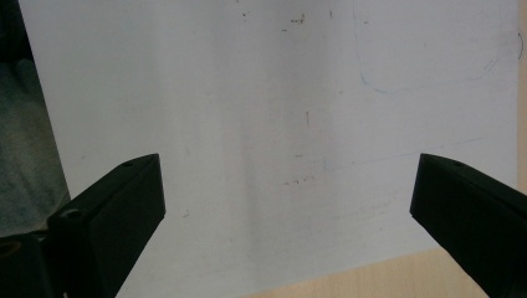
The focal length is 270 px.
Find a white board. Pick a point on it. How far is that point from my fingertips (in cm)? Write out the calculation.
Where the fingertips would meet: at (284, 164), depth ~ 11.2 cm
White board: at (280, 93), depth ~ 27.3 cm
Ahead = object depth - fingertip depth = 27.3 - 11.2 = 16.1 cm
Right of the fingertips ~ 0.8 cm
Down from the fingertips ~ -6.2 cm
Straight-line distance = sqrt(ahead**2 + right**2 + down**2) = sqrt(16.1**2 + 0.8**2 + (-6.2)**2) = 17.3 cm
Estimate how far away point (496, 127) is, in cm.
32.5
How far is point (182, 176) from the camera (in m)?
0.266
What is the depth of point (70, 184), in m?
0.250
